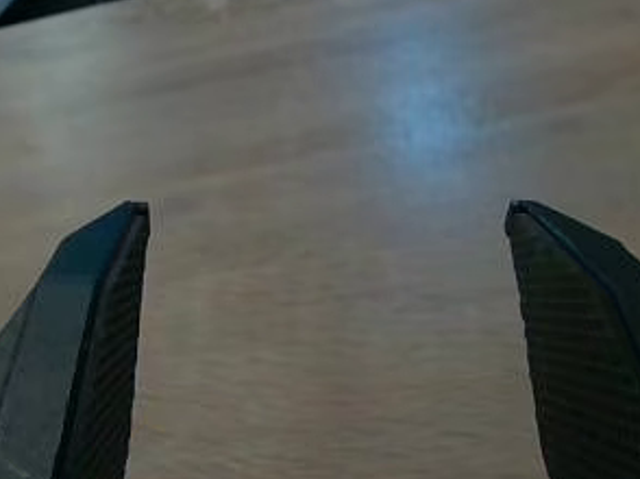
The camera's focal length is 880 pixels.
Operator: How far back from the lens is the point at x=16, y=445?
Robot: 7 centimetres
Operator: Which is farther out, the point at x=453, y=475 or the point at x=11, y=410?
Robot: The point at x=453, y=475
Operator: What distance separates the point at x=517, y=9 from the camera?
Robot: 39 centimetres
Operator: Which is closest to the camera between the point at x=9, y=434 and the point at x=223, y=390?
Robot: The point at x=9, y=434
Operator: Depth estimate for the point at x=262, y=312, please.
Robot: 27 centimetres
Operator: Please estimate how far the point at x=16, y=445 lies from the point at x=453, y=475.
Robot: 15 centimetres
